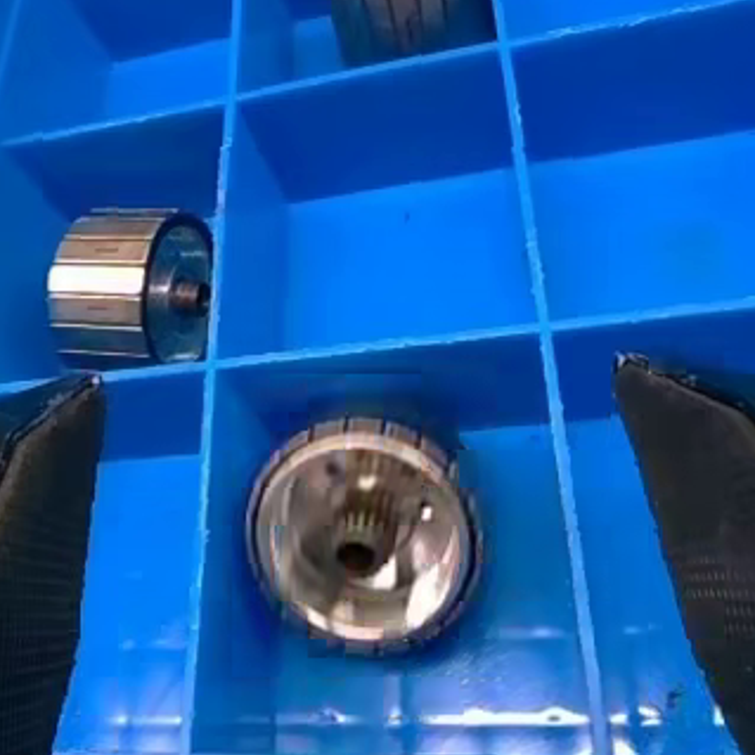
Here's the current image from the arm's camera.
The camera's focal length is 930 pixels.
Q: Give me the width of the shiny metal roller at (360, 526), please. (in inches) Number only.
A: 1.4
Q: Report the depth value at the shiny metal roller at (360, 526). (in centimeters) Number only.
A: 14.4
